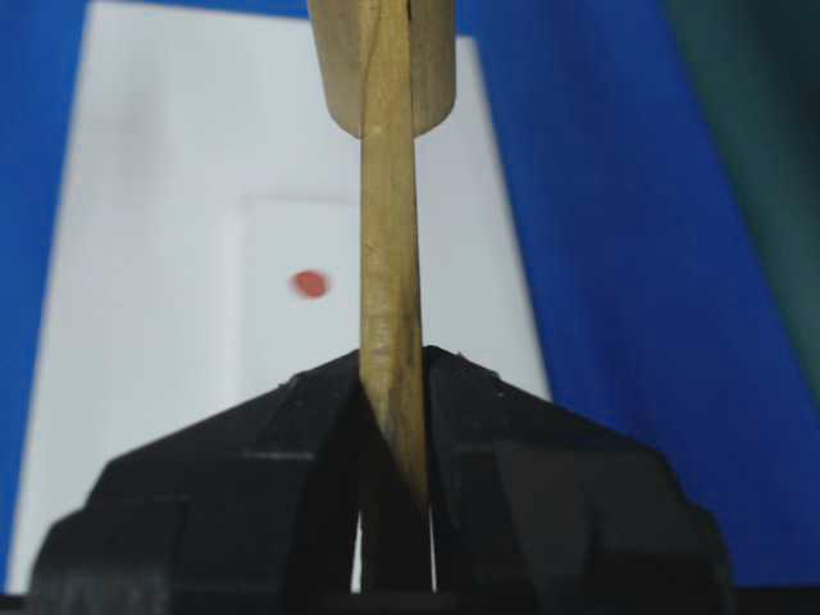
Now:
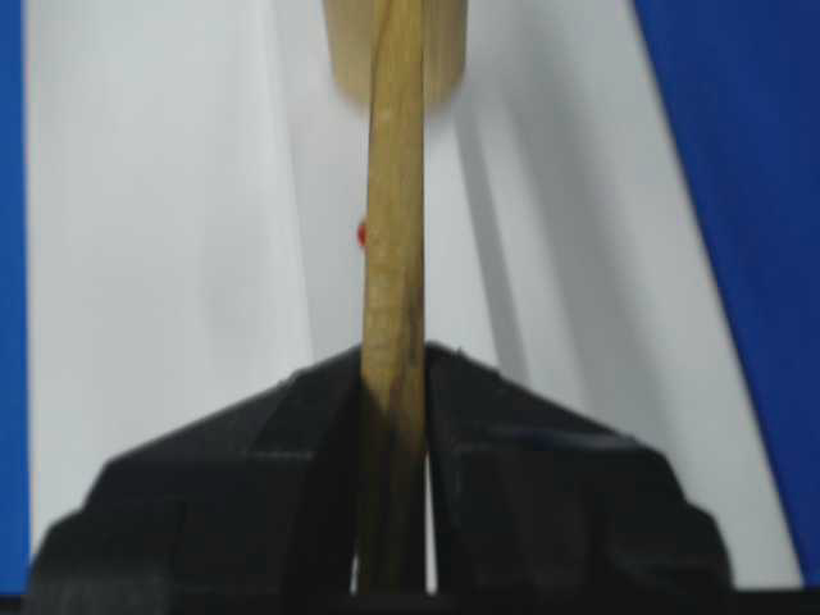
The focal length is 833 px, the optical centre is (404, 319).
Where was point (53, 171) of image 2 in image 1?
[84, 337]
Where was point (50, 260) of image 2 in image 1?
[73, 406]
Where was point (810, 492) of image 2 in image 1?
out of view
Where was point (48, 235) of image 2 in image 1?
[74, 386]
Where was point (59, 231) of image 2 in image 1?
[83, 384]
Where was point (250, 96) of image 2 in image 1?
[244, 297]
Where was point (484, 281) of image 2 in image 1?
hidden
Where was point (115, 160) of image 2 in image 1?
[134, 334]
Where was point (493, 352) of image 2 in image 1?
hidden
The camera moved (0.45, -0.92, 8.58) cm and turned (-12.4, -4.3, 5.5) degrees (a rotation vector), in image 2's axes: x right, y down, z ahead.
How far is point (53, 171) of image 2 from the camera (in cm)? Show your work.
Match in image 1: (84, 337)
Lens distortion: small
Without the rotation = (84, 337) rotated by (12.4, 4.3, -5.5) degrees = (144, 184)
Shift in x = 144 − 53 = 91 px
Pixels from centre = 144 − 404 = -260 px
Depth = (focal length × move right − pixels from centre × move ahead) ÷ shift = (833 × 0.45 − (-260) × 8.58) ÷ 91 = (374.85 − (-2230.8)) ÷ 91 = 2605.65 ÷ 91 = 28.6 cm
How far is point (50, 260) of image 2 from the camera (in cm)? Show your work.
Match in image 1: (73, 406)
Lens distortion: small
Without the rotation = (73, 406) rotated by (12.4, 4.3, -5.5) degrees = (145, 253)
Shift in x = 145 − 50 = 95 px
Pixels from centre = 145 − 404 = -259 px
Depth = (focal length × move right − pixels from centre × move ahead) ÷ shift = (833 × 0.45 − (-259) × 8.58) ÷ 95 = (374.85 − (-2222.22)) ÷ 95 = 2597.07 ÷ 95 = 27.3 cm
